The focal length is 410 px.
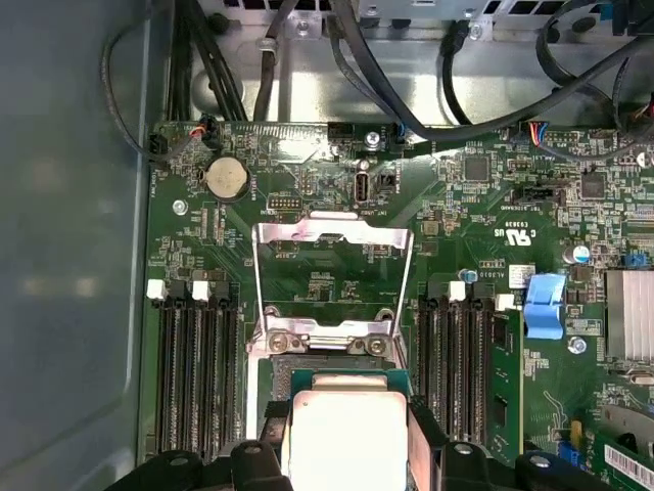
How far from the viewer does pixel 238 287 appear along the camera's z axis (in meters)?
0.197

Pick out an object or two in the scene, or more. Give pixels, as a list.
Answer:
- cpu cover (331, 224)

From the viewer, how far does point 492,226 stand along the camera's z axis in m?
0.198

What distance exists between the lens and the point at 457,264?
0.197 m

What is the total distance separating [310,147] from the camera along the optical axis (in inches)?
7.94

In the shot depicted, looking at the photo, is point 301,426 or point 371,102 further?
point 371,102

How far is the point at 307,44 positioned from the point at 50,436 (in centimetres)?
21.1

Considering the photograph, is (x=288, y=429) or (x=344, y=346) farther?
(x=344, y=346)

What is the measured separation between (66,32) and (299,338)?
0.149 m

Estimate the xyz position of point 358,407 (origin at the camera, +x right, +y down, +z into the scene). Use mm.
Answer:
(12, 57, 146)

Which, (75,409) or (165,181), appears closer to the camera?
(75,409)

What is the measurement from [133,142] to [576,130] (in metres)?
0.212

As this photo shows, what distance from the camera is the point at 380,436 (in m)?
0.146

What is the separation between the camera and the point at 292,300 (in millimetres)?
197

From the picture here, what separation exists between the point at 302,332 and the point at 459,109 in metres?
0.136

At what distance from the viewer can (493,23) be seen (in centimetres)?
21.7

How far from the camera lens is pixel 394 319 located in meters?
0.192

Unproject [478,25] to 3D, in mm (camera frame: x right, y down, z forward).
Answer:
(83, -121, 216)
